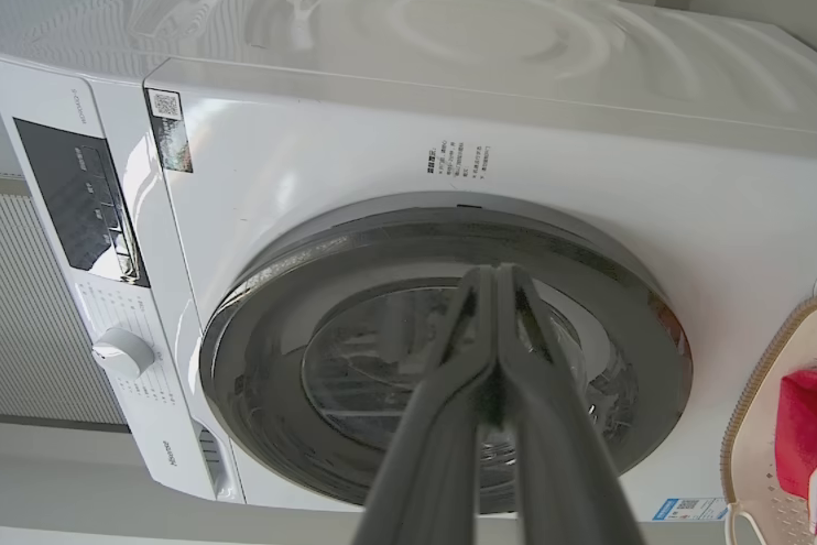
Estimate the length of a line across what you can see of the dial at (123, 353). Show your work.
True size: about 5.3 cm
Endpoints: (104, 334), (142, 372)
Size in pixels = sqrt((142 - 104)^2 + (372 - 334)^2) = 54 px
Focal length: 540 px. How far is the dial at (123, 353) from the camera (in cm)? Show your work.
Depth = focal length * true size / size in pixels = 540 * 5.3 / 54 = 53.0 cm
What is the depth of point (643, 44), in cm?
60.2
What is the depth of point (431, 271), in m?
0.456
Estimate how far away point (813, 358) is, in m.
0.514
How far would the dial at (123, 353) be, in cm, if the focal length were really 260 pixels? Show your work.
Depth = focal length * true size / size in pixels = 260 * 5.3 / 54 = 25.5 cm
